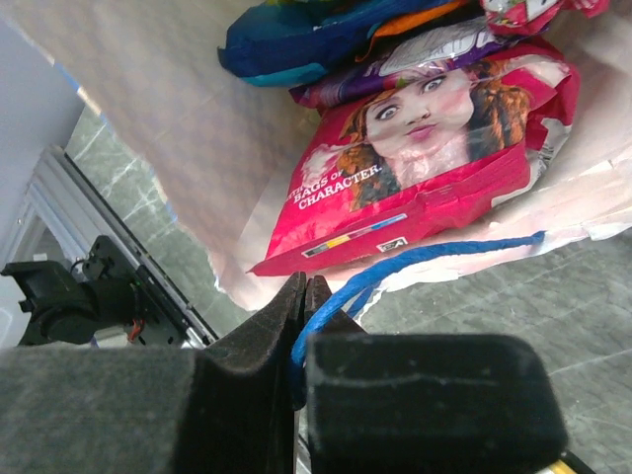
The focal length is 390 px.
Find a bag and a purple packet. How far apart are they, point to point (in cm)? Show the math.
Bag: at (402, 165), depth ≈ 18.0 cm
Purple packet: at (441, 49), depth ≈ 19.6 cm
Offset in the image plane ≈ 6.6 cm
Depth offset = 19.6 - 18.0 = 1.6 cm
Distance = √(offset in the image plane² + depth offset²) = √(6.6² + 1.6²) = 6.8 cm
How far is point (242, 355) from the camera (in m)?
0.07
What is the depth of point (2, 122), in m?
0.54
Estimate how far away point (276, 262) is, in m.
0.21
